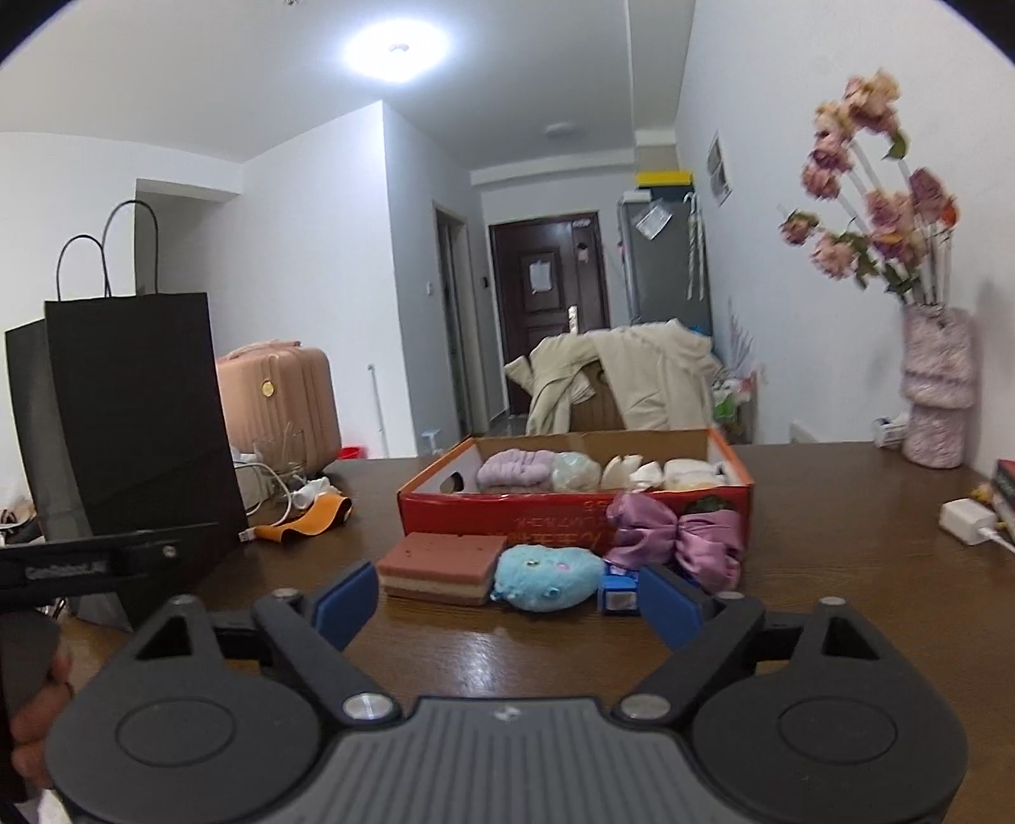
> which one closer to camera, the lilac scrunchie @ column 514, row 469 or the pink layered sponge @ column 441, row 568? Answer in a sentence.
Looking at the lilac scrunchie @ column 514, row 469 and the pink layered sponge @ column 441, row 568, what sits nearer the lens is the pink layered sponge.
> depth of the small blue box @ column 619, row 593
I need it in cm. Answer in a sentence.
The distance from the camera to the small blue box @ column 619, row 593 is 32.2 centimetres.
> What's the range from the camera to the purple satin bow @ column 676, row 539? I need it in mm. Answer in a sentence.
In this image, the depth of the purple satin bow @ column 676, row 539 is roughly 325 millimetres.
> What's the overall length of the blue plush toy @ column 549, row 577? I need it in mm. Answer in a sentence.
Taking its longest dimension, the blue plush toy @ column 549, row 577 measures about 80 millimetres.
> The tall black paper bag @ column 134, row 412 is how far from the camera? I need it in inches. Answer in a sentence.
The tall black paper bag @ column 134, row 412 has a depth from the camera of 14.2 inches.
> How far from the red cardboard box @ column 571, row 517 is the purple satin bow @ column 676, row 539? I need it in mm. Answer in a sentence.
The direct distance between the purple satin bow @ column 676, row 539 and the red cardboard box @ column 571, row 517 works out to 101 millimetres.
